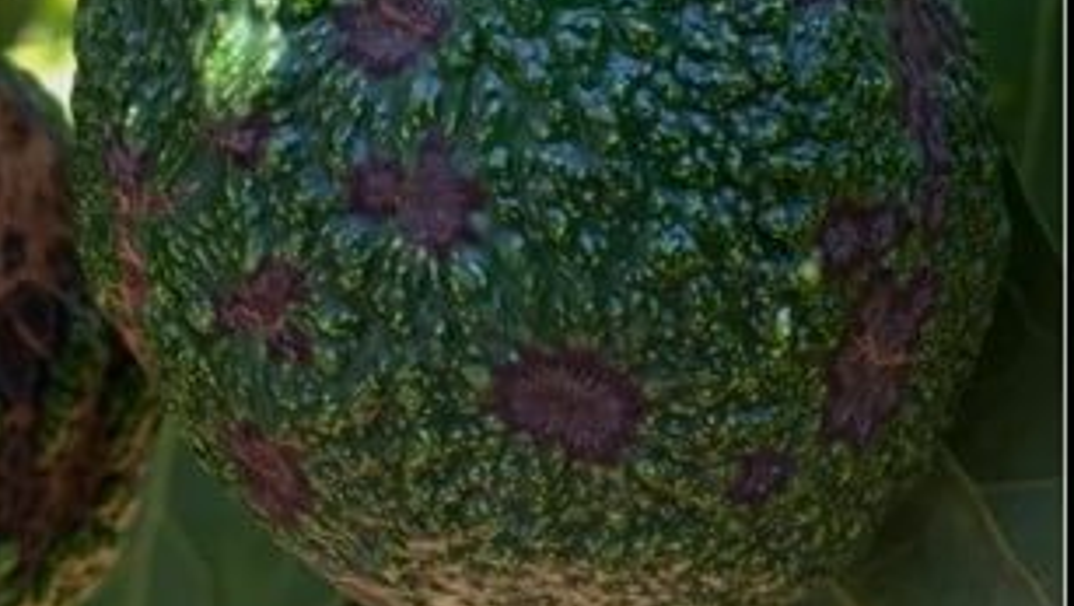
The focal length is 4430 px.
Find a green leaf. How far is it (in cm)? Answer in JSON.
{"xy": [932, 583], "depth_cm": 42.8}
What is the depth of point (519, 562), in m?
0.367
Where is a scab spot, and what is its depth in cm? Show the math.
Pixel: (131, 222)
Opposite edges: (127, 145), (138, 352)
Span in pixels = √((138 − 127)² + (352 − 145)²) = 207 px
Actual span ≈ 1.8 cm
Distance = focal length × actual span ÷ span in pixels = 4430 × 1.8 ÷ 207 = 38.5 cm
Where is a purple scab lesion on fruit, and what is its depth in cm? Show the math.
Pixel: (876, 359)
Opposite edges: (841, 439), (918, 271)
Span in pixels = √((918 − 841)² + (439 − 271)²) = 185 px
Actual span ≈ 1.5 cm
Distance = focal length × actual span ÷ span in pixels = 4430 × 1.5 ÷ 185 = 35.9 cm
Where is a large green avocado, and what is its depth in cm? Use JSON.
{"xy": [537, 92], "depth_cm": 35.9}
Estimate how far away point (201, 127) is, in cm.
37.0
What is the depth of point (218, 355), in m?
0.372
